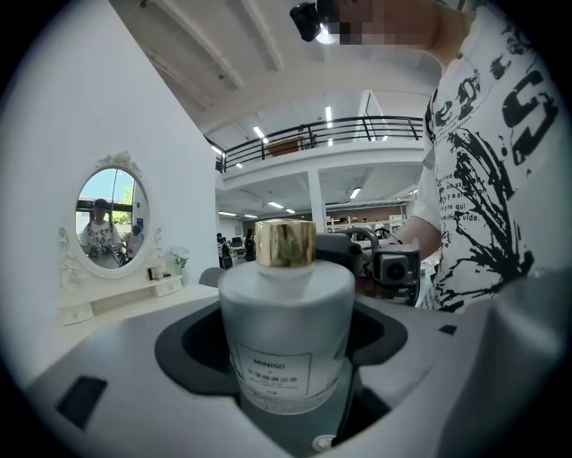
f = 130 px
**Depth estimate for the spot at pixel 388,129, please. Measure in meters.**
2.59 metres, roughly.

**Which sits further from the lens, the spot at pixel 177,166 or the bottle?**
It would be the spot at pixel 177,166.

